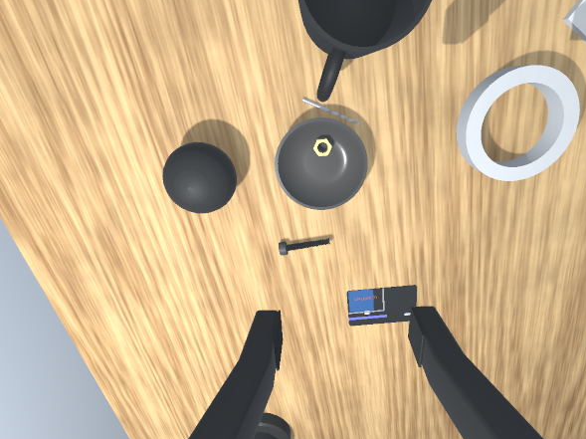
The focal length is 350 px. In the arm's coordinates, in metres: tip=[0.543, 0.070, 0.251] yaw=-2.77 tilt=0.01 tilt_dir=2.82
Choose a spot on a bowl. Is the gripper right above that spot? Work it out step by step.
Bowl: pixel (317, 171)
Going straight down, the gripper lands at: (326, 175)
Error right in the image ≈ -0.009 m
Error up in the image ≈ 0.005 m
Image right, in the arm's axes = (cos(yaw), sin(yaw)) = (cos(-2.77), sin(-2.77)) = (-0.932, -0.363)
Image up, in the arm's axes = (-sin(yaw), cos(yaw)) = (0.363, -0.932)
Move = error right × image right + error up × image up = -0.009 × (-0.932, -0.363) + 0.005 × (0.363, -0.932) = (0.010, -0.001) m
Target = tip + move = (0.543, 0.070) + (0.010, -0.001) = (0.553, 0.069) m
Distance to move = √(0.010² + (-0.001)²) = 0.010 m
Lined up (within 0.02 m)? 0.010 < 0.02, so yes
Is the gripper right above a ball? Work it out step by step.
Ball: pixel (199, 177)
Going straight down, the gripper lands at: (326, 175)
Error right in the image ≈ -0.111 m
Error up in the image ≈ 0.018 m
Image right, in the arm's axes = (cos(yaw), sin(yaw)) = (cos(-2.77), sin(-2.77)) = (-0.932, -0.363)
Image up, in the arm's axes = (-sin(yaw), cos(yaw)) = (0.363, -0.932)
Move = error right × image right + error up × image up = -0.111 × (-0.932, -0.363) + 0.018 × (0.363, -0.932) = (0.110, 0.024) m
Target = tip + move = (0.543, 0.070) + (0.110, 0.024) = (0.653, 0.094) m
Distance to move = √(0.110² + 0.024²) = 0.113 m
Lined up (within 0.02 m)? 0.113 ≥ 0.02, so no
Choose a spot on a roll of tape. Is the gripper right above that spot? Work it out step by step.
Roll of tape: pixel (551, 135)
Going straight down, the gripper lands at: (326, 175)
Error right in the image ≈ 0.219 m
Error up in the image ≈ 0.036 m
Image right, in the arm's axes = (cos(yaw), sin(yaw)) = (cos(-2.77), sin(-2.77)) = (-0.932, -0.363)
Image up, in the arm's axes = (-sin(yaw), cos(yaw)) = (0.363, -0.932)
Move = error right × image right + error up × image up = 0.219 × (-0.932, -0.363) + 0.036 × (0.363, -0.932) = (-0.191, -0.113) m
Target = tip + move = (0.543, 0.070) + (-0.191, -0.113) = (0.352, -0.043) m
Distance to move = √((-0.191)² + (-0.113)²) = 0.222 m
Lined up (within 0.02 m)? 0.222 ≥ 0.02, so no
